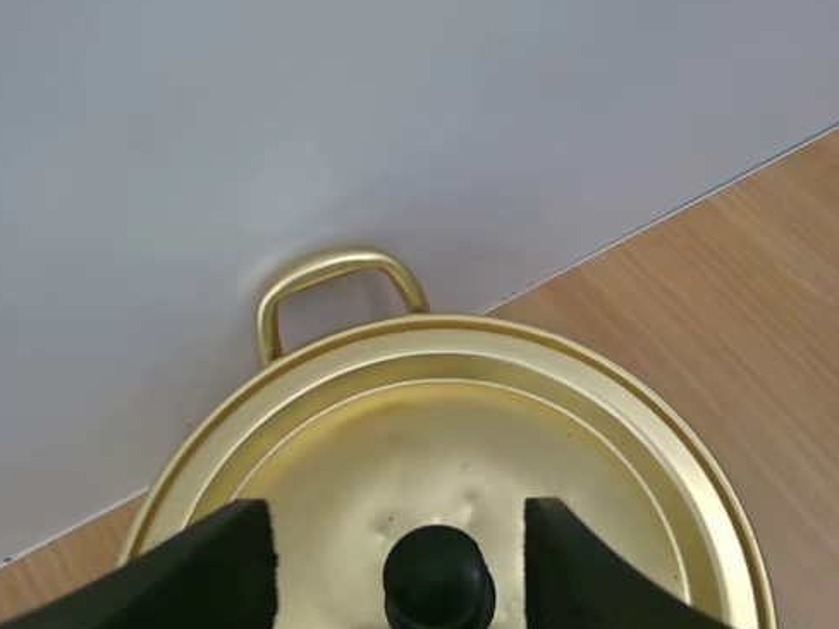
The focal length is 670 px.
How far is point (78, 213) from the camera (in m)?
0.149
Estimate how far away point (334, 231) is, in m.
0.202
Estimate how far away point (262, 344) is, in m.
0.203
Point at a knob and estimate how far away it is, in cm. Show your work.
Location: (437, 590)
Edges: (384, 591), (496, 591)
Span in the image = 496 - 384 = 112 px
Real span ≈ 2.7 cm
Distance from the camera = focal length × real span / span in the image = 670 × 2.7 / 112 = 16.2 cm
